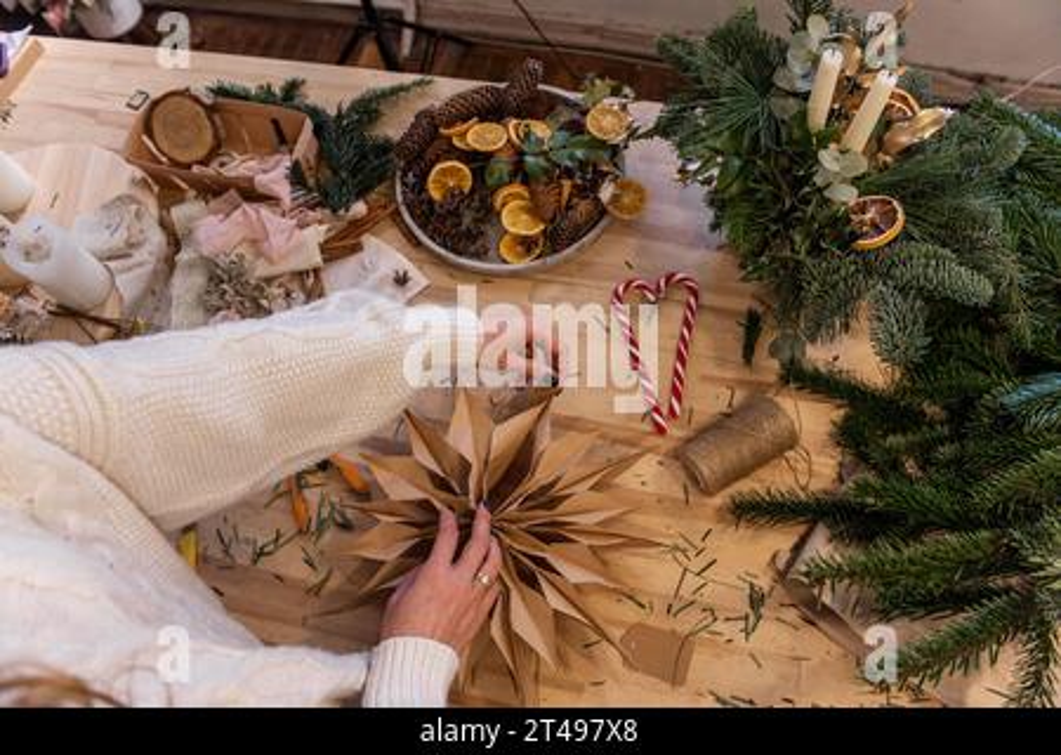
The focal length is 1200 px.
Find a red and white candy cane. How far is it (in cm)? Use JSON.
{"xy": [682, 343], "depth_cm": 136.5}
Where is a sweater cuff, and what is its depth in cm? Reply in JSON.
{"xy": [411, 673], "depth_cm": 107.9}
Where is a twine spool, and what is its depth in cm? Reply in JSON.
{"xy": [739, 444], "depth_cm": 127.1}
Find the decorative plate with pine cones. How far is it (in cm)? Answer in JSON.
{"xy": [512, 173], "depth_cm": 143.5}
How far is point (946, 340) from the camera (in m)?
1.267
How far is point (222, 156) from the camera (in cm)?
148.6
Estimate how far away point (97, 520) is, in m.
1.043
